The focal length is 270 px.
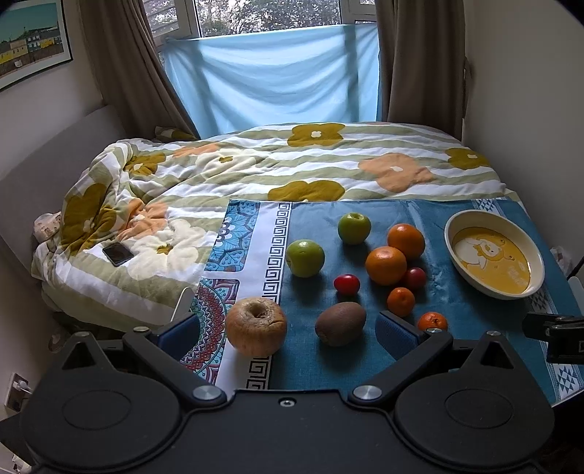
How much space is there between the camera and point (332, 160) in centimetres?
102.3

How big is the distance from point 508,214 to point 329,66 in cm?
136.9

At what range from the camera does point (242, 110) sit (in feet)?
5.011

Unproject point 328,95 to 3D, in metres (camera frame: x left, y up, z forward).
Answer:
(-0.252, 0.959, 1.452)

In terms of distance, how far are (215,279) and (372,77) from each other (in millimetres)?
1587

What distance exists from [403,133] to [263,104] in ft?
2.835

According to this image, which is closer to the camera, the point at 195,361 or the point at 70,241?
the point at 195,361

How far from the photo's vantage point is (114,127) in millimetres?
1303

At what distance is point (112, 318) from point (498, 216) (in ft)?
3.269

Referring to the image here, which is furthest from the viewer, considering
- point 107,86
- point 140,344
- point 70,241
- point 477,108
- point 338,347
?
point 107,86

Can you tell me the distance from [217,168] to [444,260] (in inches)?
37.52

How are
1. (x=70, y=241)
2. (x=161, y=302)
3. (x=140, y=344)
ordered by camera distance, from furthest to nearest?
1. (x=70, y=241)
2. (x=161, y=302)
3. (x=140, y=344)

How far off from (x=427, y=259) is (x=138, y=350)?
0.411m

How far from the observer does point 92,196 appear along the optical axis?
2.700 ft

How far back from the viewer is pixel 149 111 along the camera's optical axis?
4.712 feet

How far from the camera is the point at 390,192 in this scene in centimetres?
85.9

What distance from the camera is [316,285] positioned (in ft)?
1.262

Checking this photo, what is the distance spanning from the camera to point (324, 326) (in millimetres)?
302

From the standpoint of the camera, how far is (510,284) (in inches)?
12.62

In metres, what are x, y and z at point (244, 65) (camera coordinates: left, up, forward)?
(0.253, 1.114, 1.326)

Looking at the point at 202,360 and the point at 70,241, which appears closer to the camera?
the point at 202,360

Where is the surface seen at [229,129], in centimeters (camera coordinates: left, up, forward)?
(37.3, 80.3, 161.6)

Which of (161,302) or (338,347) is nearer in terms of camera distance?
(338,347)
